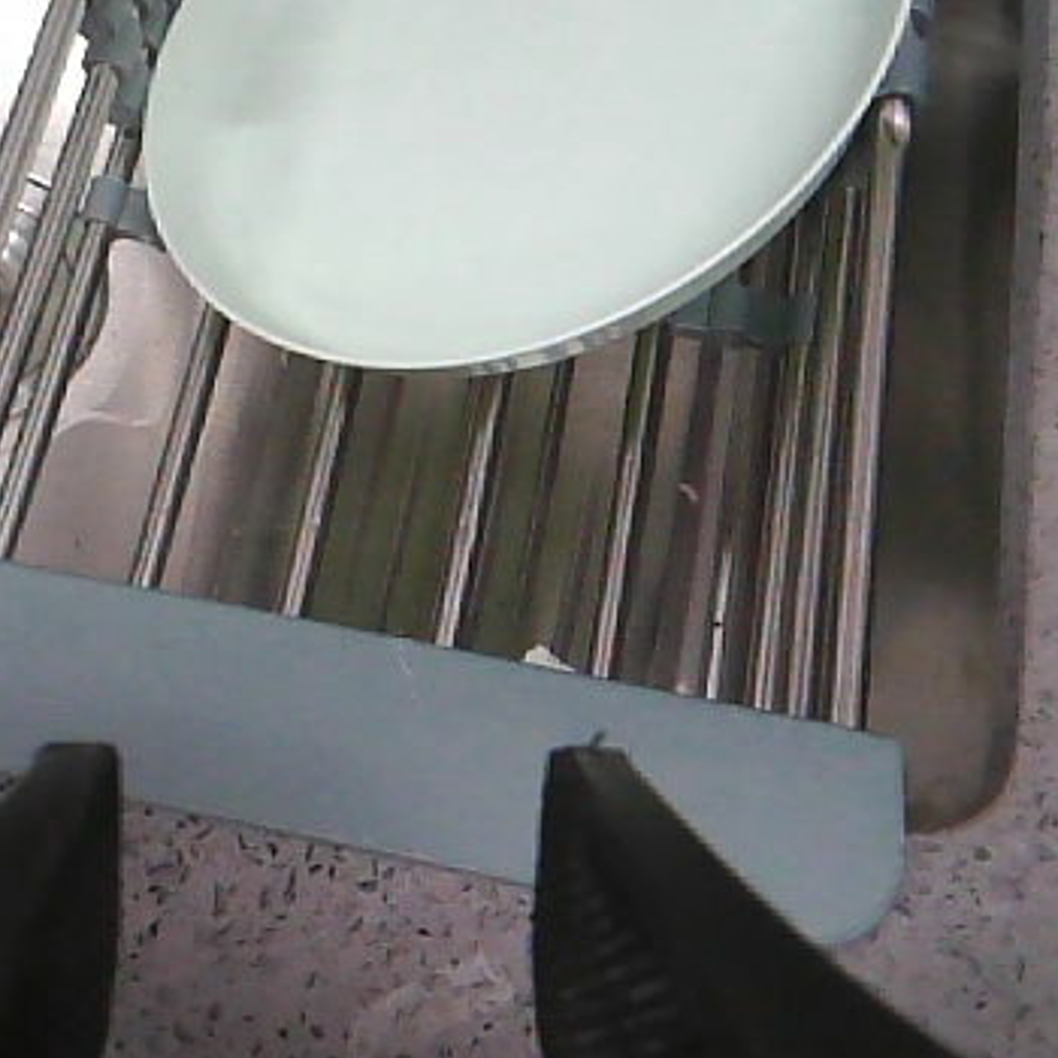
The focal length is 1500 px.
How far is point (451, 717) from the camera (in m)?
0.240
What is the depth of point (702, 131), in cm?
35.4
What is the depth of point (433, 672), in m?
0.242
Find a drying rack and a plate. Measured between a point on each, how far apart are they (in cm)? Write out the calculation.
Drying rack: pixel (343, 711), depth ~ 24.2 cm
Plate: pixel (521, 74), depth ~ 38.3 cm
Offset in the image plane ~ 14.8 cm
Depth offset = 38.3 - 24.2 = 14.1 cm
Distance = sqrt(offset in the image plane**2 + depth offset**2) = sqrt(14.8**2 + 14.1**2) = 20.4 cm
